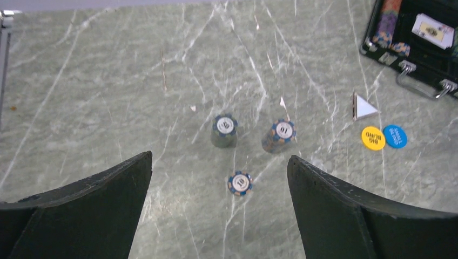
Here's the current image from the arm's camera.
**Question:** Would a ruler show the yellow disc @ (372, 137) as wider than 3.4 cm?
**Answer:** Yes.

